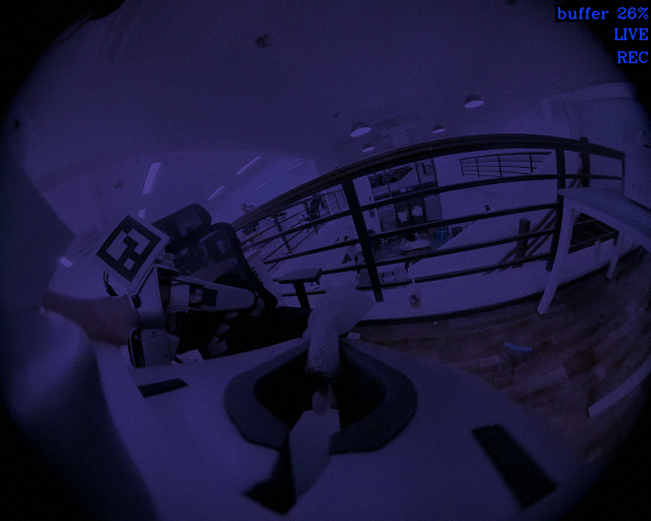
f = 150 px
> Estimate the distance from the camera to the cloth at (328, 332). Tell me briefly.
Roughly 0.09 m from the viewpoint.
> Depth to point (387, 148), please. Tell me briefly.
Depth: 4.47 m.
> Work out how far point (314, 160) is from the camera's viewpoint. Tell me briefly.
Approximately 4.01 m.
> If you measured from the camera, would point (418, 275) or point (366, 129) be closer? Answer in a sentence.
Point (418, 275) sits closer.
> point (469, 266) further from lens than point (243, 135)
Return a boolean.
False
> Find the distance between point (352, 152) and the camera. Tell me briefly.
Depth: 4.69 m.
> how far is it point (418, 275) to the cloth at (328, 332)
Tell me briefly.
roughly 1.04 m
